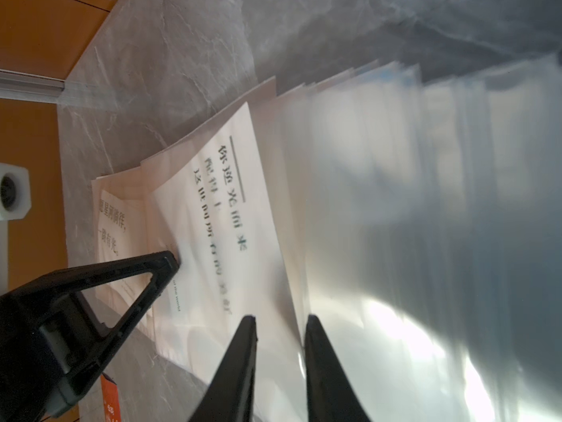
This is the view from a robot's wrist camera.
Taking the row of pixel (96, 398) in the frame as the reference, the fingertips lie above it.
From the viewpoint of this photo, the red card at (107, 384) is 39 centimetres away.
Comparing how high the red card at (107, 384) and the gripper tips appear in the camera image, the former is lower.
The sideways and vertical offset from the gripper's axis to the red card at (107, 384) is 25 centimetres to the left and 34 centimetres down.
